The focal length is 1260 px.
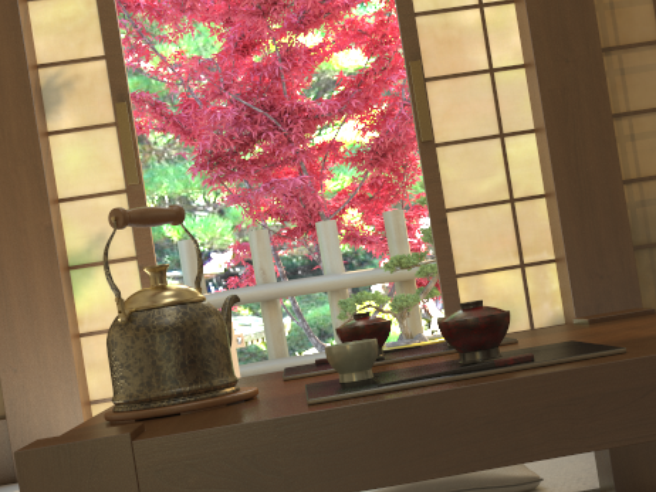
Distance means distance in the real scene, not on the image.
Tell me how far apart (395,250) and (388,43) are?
1674 millimetres

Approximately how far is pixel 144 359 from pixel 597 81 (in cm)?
318

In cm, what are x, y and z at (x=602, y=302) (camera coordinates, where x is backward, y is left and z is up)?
(-453, -100, -21)

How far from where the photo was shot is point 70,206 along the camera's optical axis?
4.70m

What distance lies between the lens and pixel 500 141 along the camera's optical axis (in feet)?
15.6

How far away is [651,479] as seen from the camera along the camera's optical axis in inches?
91.1

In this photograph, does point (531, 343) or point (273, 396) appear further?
point (531, 343)

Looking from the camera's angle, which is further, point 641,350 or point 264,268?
point 264,268

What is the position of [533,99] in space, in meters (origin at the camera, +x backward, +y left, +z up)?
(-4.68, -0.77, 0.55)

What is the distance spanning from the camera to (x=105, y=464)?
1429 mm

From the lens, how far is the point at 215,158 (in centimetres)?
785

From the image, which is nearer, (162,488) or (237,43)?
(162,488)

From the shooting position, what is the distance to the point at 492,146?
15.6 ft

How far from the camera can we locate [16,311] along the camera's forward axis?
447 centimetres

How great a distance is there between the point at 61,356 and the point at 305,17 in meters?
3.78

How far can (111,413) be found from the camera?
5.80ft

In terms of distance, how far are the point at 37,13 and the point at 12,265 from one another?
3.14ft

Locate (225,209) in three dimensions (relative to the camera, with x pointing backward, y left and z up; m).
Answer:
(-10.84, 0.87, 0.31)

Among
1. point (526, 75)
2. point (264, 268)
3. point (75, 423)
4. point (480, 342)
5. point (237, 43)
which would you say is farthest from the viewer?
point (237, 43)

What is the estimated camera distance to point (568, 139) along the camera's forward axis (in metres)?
4.55

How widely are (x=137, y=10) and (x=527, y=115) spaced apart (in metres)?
4.07

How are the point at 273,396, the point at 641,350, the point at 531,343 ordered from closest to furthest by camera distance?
the point at 641,350 → the point at 273,396 → the point at 531,343

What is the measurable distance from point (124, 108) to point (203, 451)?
3365mm
